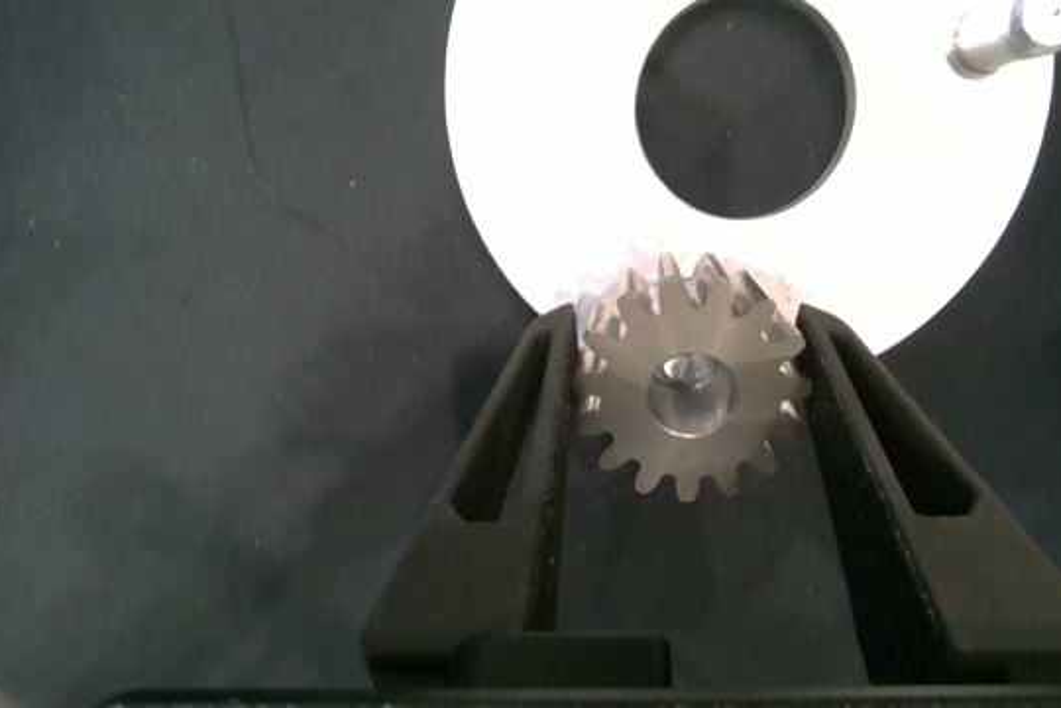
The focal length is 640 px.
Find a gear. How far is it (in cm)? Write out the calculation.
Position in the image: (690, 400)
Edge pixels: (583, 356), (797, 398)
Size in pixels = sqrt((797 - 583)^2 + (398 - 356)^2) = 218 px
Physical size ≈ 3.7 cm
Distance = focal length * physical size / size in pixels = 640 * 3.7 / 218 = 10.9 cm
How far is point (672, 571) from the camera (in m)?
0.191
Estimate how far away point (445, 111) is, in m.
0.153
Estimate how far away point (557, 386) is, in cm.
9.7
